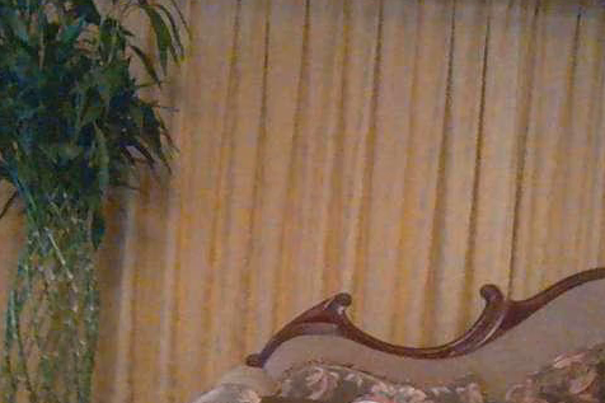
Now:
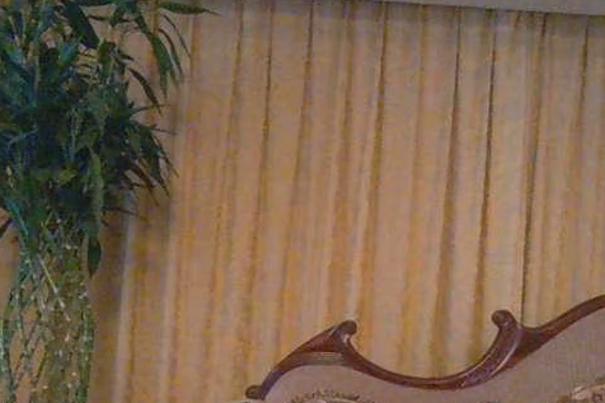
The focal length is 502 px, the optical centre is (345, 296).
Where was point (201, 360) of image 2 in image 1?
[201, 331]
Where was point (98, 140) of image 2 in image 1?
[102, 116]
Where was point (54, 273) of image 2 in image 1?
[61, 246]
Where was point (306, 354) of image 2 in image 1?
[303, 324]
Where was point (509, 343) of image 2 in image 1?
[495, 316]
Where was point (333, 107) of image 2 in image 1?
[330, 84]
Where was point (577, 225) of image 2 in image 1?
[564, 203]
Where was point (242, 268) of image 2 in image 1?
[240, 242]
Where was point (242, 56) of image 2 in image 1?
[239, 32]
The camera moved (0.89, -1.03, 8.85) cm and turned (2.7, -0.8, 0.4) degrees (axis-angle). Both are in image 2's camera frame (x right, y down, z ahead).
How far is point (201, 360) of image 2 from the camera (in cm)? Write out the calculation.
In image 1: (201, 331)
Lens distortion: small
With the camera's turn undone = (201, 331) rotated by (-2.7, 0.8, -0.4) degrees = (208, 356)
Parallax in x = 208 − 201 = 7 px, too small to triangulate
Depth by eye ≈ 235.9 cm
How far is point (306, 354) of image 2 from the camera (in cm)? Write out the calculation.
In image 1: (303, 324)
Lens distortion: small
With the camera's turn undone = (303, 324) rotated by (-2.7, 0.8, -0.4) degrees = (310, 348)
Parallax in y = 348 − 354 = -6 px, too small to triangulate
Depth by eye ≈ 178.3 cm
